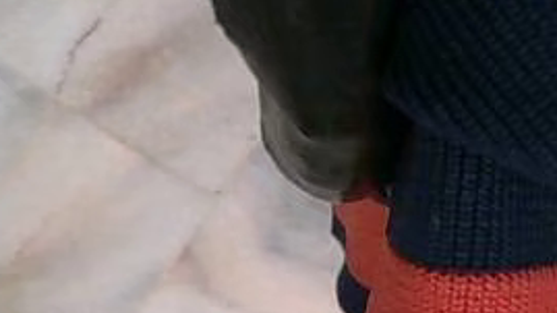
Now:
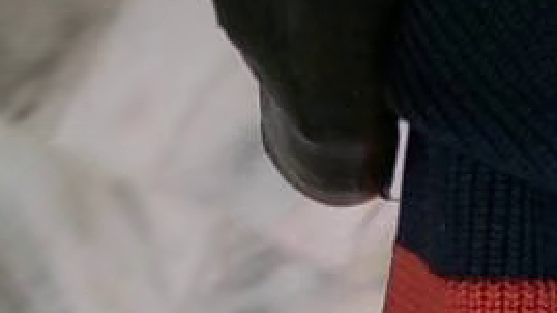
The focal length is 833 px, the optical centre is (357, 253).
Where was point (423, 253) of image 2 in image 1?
on the gripper
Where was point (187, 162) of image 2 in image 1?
out of view
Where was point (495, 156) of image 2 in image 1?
on the gripper
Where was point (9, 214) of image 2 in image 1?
out of view
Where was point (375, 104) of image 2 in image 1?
on the gripper
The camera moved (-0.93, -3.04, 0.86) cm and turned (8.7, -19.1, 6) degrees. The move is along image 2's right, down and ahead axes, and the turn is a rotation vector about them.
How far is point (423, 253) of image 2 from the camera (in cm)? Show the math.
Match in image 1: it moves with the camera, so can't triangulate
Depth ≈ 6.9 cm
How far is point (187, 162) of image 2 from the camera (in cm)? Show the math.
Match in image 1: out of view, so can't triangulate
Depth ≈ 92.1 cm
